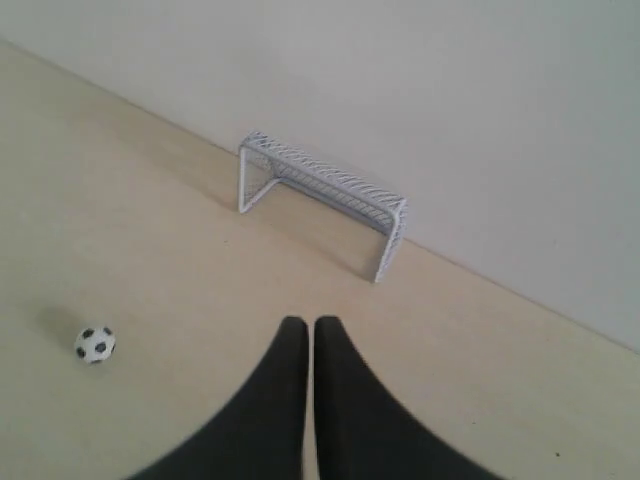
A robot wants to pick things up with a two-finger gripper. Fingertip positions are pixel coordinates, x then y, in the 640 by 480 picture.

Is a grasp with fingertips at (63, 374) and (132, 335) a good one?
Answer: Yes

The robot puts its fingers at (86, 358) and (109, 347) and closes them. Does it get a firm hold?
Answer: No

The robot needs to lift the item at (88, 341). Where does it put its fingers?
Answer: [[67, 365], [127, 340]]

